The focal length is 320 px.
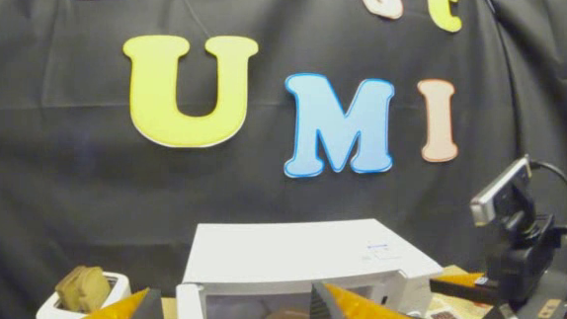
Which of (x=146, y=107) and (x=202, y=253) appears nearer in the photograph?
(x=202, y=253)

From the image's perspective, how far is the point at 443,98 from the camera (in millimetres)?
984

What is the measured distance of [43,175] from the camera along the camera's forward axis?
0.611 m

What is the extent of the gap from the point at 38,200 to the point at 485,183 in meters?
1.436

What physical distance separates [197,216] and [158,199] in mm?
111

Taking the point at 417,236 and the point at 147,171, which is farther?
the point at 417,236

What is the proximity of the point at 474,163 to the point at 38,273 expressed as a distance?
1462mm

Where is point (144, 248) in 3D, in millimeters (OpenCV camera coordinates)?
(-344, 261, 716)

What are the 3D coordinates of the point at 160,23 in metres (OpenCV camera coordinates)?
(-0.313, -0.414, 0.718)

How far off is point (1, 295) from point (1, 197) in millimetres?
360

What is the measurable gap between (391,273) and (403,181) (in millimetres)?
543

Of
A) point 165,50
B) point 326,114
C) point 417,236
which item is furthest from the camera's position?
point 417,236

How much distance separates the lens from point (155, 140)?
71.8 centimetres

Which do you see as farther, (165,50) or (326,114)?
(326,114)

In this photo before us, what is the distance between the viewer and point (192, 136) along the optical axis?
752 millimetres

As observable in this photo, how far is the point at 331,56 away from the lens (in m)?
0.875

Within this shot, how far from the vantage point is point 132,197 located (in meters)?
0.704

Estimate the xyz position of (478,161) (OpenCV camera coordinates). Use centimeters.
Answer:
(73.9, 1.1, 102.5)

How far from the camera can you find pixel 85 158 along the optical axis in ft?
2.148

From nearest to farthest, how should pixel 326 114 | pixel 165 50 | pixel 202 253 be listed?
pixel 202 253
pixel 165 50
pixel 326 114

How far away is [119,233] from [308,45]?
77.5cm

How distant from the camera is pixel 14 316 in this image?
0.566m

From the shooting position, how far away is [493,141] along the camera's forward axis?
102.7 cm
